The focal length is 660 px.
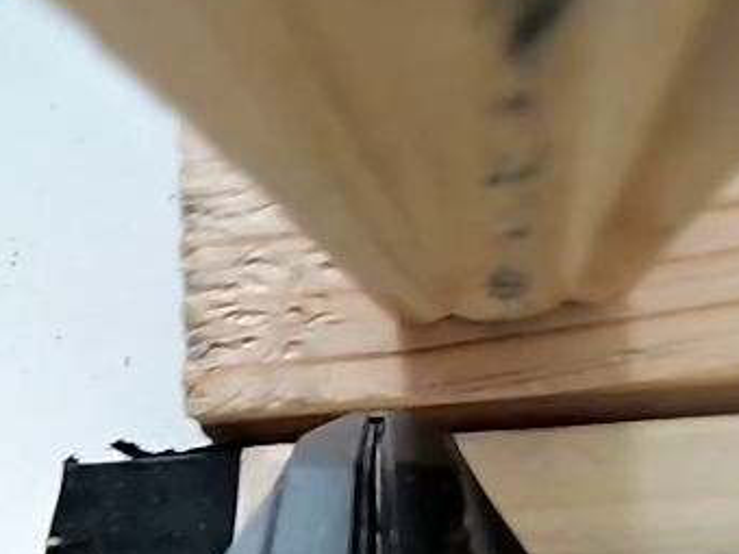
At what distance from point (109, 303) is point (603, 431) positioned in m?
0.095

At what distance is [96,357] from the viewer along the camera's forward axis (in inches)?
5.01

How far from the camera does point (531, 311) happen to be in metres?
0.099

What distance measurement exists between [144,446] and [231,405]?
2.7 centimetres

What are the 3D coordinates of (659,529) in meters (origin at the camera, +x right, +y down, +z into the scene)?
(0.040, 0.034, 0.084)

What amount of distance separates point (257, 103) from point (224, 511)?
66mm

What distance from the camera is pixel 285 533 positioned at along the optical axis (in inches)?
2.60

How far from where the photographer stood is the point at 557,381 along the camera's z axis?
9.7cm

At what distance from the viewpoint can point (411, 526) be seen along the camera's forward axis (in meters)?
0.065

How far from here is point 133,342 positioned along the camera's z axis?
0.128 meters

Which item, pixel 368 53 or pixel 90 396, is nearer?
pixel 368 53

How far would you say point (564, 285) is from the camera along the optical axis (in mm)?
90

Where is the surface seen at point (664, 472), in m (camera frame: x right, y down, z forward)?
(0.042, 0.027, 0.088)

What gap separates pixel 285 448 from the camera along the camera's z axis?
0.101 m

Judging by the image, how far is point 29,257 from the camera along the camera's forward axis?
0.456ft

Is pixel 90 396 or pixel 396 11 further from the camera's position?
pixel 90 396

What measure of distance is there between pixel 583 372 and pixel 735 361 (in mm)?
21

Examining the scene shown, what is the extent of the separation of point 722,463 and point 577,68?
68mm

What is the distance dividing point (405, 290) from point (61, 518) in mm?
62

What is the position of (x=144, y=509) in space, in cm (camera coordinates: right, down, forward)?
(-3.4, 3.5, 9.6)
